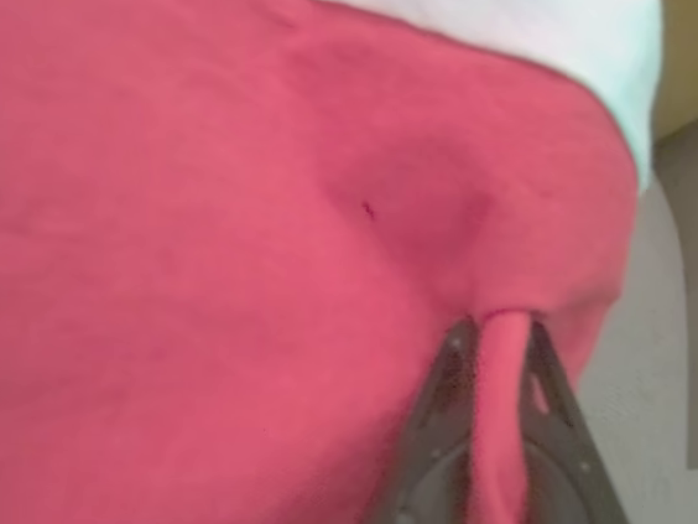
**Question:** Is distance camera to the spot at pixel (683, 305) smaller than 30 inches?
**Answer:** yes

**Question:** Camera distance of the spot at pixel (670, 156)? Reply in plain English.
**Answer:** Its depth is about 18.3 inches.

**Question:** Is the spot at pixel (661, 233) nearer the camera than the spot at pixel (628, 328) is?
**Answer:** no

**Question:** Tell me the distance between the spot at pixel (670, 156) and the spot at pixel (661, 233). Reply in plain English.
**Answer:** I'd say 4.4 inches.

